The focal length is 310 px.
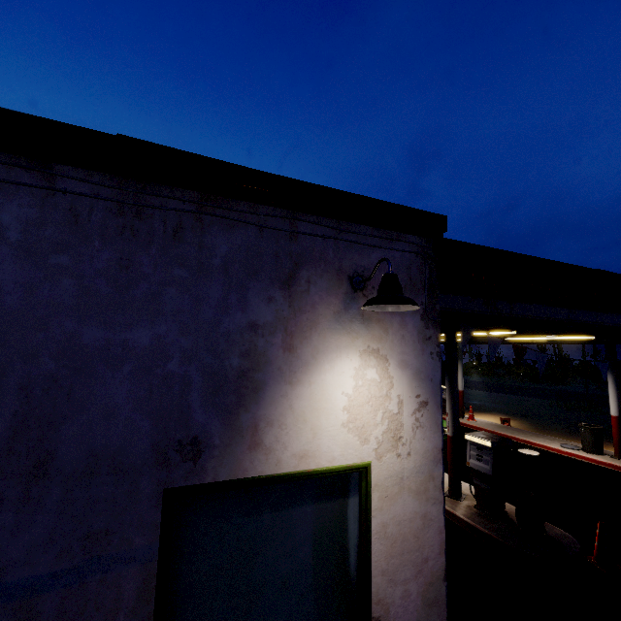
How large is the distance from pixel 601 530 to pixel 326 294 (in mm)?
6756

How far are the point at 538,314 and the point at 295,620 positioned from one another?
13.8 feet

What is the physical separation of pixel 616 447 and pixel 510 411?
27.2ft

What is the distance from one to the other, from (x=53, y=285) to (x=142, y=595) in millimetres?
2177

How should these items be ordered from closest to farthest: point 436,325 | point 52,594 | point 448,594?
1. point 52,594
2. point 436,325
3. point 448,594

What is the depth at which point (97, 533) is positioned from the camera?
2045mm

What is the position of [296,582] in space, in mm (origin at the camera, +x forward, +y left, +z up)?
(2557, 116, -2241)

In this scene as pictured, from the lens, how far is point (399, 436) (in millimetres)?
3021

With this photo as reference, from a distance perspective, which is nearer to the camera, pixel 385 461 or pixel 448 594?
pixel 385 461

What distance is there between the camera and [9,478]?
1906mm

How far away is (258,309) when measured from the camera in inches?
103

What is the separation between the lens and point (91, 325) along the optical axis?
7.05 feet

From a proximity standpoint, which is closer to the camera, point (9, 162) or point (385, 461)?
point (9, 162)

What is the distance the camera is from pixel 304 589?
101 inches

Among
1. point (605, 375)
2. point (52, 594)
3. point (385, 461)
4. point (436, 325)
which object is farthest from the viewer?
point (605, 375)

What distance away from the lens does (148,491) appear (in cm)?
218

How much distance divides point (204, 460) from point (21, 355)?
4.55 ft

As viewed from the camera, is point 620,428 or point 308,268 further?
point 620,428

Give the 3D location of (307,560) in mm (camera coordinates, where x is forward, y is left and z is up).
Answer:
(2609, 29, -2100)

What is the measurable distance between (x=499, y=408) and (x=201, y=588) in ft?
69.8

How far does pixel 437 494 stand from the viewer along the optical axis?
10.2 feet

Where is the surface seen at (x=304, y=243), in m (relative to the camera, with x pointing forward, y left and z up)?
(2.84, 0.06, 0.62)

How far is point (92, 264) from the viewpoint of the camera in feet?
7.18
